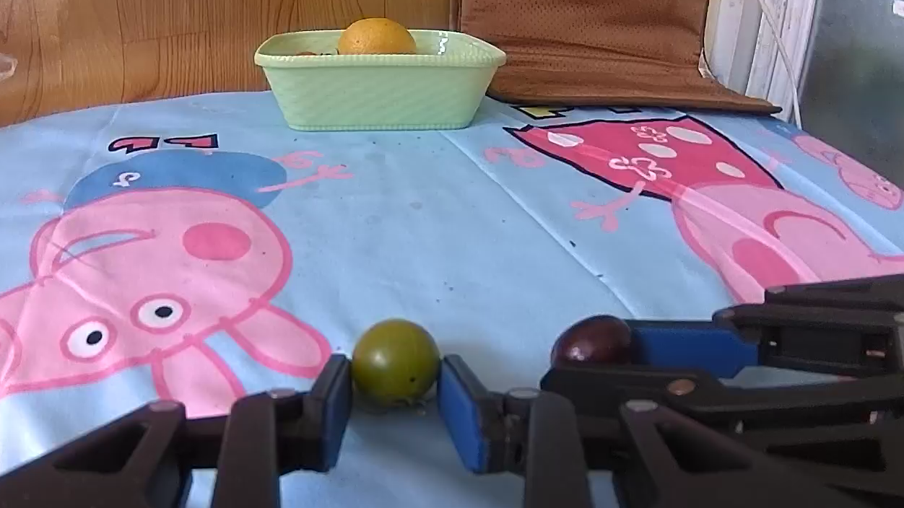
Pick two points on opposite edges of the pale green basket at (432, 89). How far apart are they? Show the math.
Physical size ≈ 14.5 cm
Edges: (269, 80), (491, 79)
Size in pixels = √((491 - 269)² + (80 - 79)²) = 222 px
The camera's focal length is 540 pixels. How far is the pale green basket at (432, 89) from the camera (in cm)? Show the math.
Depth = focal length · physical size / size in pixels = 540 · 14.5 / 222 = 35.3 cm
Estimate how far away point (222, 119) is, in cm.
37.2
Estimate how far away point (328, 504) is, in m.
0.13
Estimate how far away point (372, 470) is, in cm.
13.7
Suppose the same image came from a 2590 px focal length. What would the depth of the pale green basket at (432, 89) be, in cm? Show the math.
Depth = focal length · physical size / size in pixels = 2590 · 14.5 / 222 = 169.2 cm
